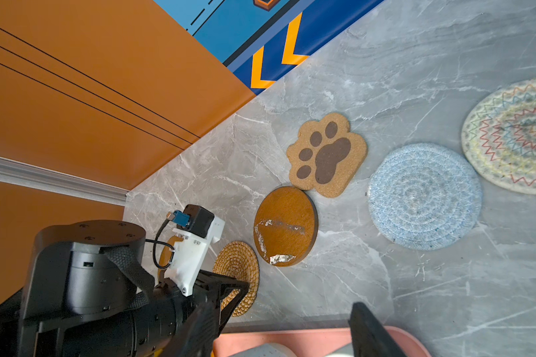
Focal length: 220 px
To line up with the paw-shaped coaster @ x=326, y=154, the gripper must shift right.
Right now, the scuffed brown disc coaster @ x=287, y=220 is 0.23 m from the gripper tips.
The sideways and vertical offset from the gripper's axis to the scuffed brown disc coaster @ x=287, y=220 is 0.01 m to the right and 0.10 m down.
